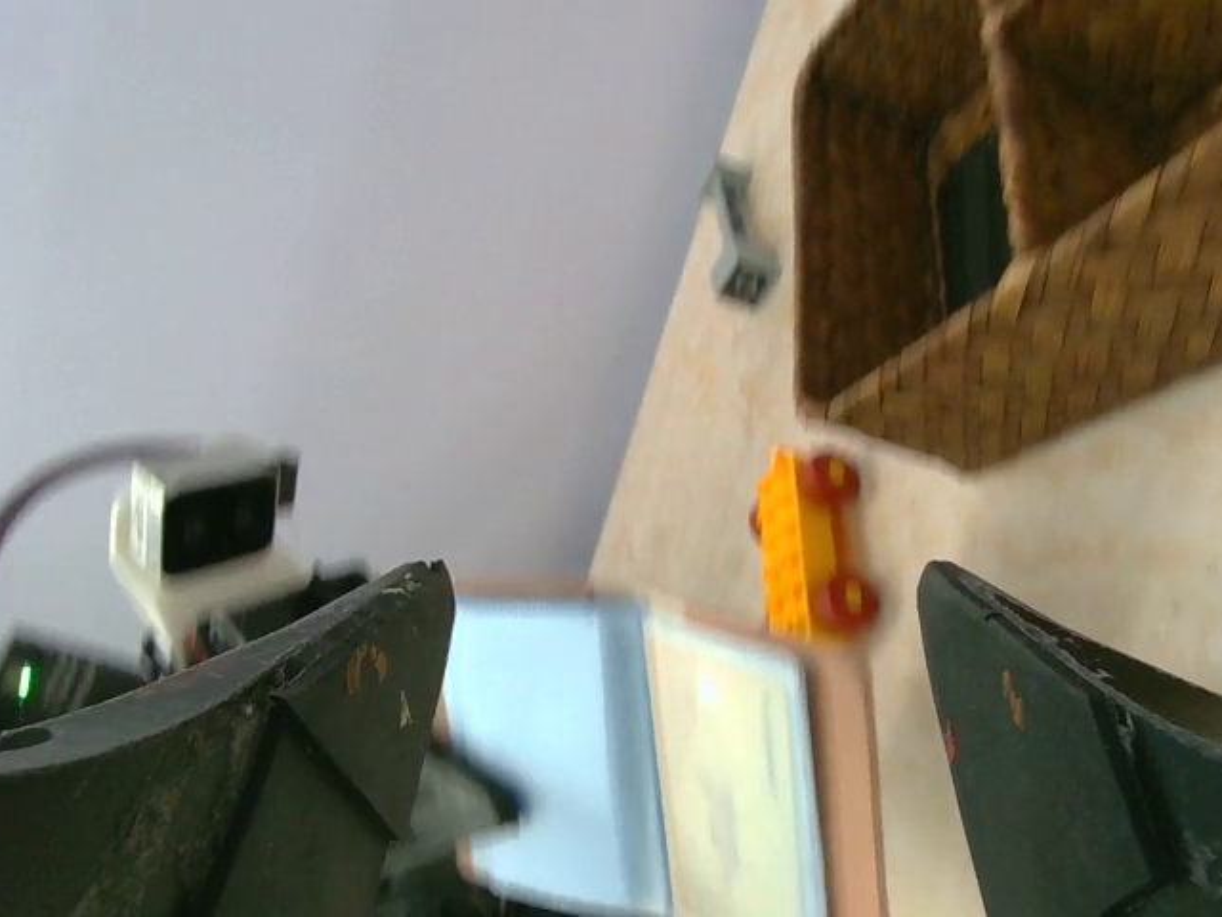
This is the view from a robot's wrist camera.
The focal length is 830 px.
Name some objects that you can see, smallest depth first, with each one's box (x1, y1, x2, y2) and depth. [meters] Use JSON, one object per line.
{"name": "brown divided box", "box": [456, 581, 888, 917], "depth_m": 0.188}
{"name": "open book", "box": [443, 596, 880, 917], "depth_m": 0.232}
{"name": "dark green object", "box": [938, 134, 1012, 311], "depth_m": 0.339}
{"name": "yellow toy car", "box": [750, 447, 878, 640], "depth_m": 0.364}
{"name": "yellow object", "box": [756, 447, 852, 640], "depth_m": 0.374}

